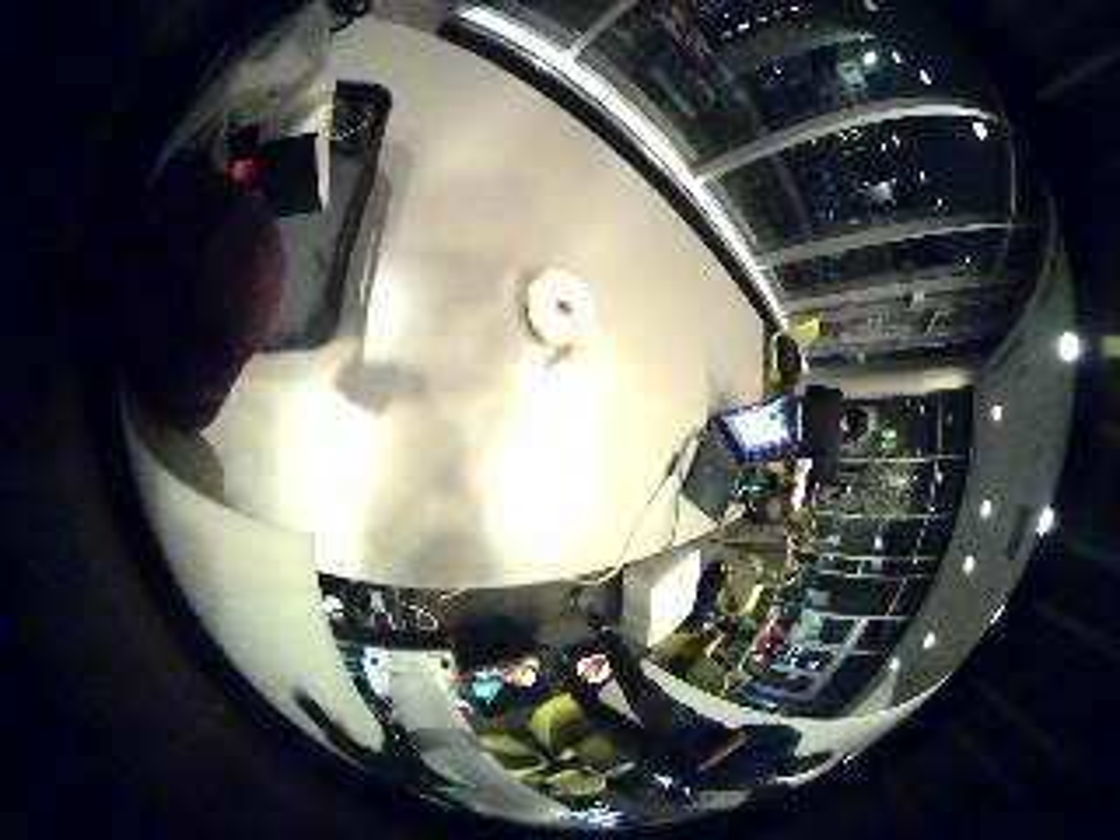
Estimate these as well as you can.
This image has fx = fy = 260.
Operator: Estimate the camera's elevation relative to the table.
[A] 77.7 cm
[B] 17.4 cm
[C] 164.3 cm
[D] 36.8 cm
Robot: D
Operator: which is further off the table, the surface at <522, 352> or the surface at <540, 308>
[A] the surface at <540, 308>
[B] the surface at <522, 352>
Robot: A
